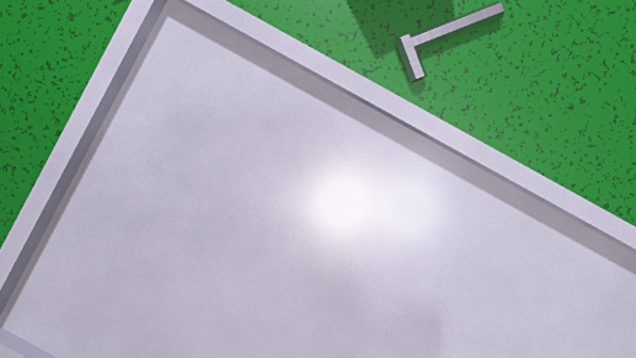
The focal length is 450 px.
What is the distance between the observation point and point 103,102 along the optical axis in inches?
6.72

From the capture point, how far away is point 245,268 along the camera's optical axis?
17.4 centimetres

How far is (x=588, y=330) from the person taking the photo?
0.547 feet

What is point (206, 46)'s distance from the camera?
0.573 ft

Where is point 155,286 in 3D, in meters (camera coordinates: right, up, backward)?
(-0.062, -0.041, -0.175)

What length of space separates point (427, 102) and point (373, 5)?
4.2 cm

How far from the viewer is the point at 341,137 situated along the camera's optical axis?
0.17 metres

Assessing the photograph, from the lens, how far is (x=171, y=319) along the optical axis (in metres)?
0.17

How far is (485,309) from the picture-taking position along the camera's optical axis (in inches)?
6.65

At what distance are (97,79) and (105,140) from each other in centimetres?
2.3

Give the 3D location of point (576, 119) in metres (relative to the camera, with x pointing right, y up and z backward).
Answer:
(0.099, 0.022, -0.171)

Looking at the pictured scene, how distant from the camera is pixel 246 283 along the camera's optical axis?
173 mm

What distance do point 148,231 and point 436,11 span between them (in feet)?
0.45
